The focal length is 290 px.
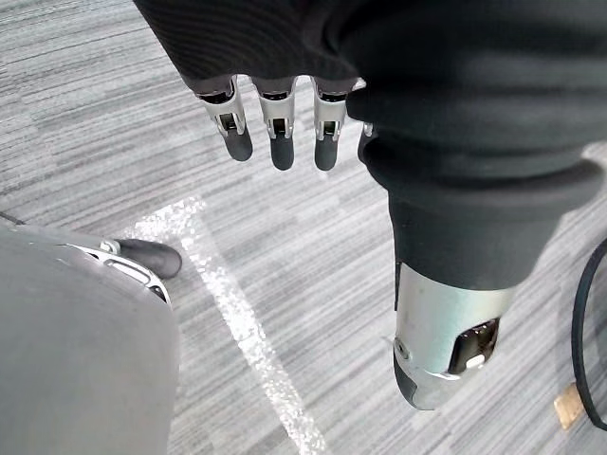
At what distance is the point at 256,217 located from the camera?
607 mm

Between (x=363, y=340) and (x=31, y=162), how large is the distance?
2.373 feet

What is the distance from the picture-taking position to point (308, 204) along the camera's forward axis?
64.2 centimetres

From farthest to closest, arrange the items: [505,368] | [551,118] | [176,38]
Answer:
1. [505,368]
2. [176,38]
3. [551,118]

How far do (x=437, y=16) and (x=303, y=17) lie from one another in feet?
0.100

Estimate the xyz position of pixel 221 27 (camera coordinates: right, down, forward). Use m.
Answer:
(-0.023, -0.052, 0.072)

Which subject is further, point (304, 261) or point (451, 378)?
point (304, 261)

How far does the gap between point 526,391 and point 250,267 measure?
33.17 inches

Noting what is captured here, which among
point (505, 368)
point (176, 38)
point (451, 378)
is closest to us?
point (176, 38)

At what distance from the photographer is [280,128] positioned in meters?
0.172

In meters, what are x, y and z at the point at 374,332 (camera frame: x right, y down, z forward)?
(0.148, 0.227, 0.677)

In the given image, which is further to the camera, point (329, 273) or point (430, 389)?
point (329, 273)

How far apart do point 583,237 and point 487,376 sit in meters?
0.542

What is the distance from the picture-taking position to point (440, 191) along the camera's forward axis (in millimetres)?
63

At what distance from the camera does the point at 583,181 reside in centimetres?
6.0

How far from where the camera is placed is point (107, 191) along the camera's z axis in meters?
0.510

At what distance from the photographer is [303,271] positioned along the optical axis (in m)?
0.634

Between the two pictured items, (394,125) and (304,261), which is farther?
(304,261)

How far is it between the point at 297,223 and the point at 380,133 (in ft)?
1.852

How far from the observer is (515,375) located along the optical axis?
79.4 centimetres

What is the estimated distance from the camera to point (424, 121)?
5.6 centimetres

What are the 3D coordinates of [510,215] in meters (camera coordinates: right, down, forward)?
(0.043, -0.004, 0.062)

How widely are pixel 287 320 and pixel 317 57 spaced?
1.933 ft
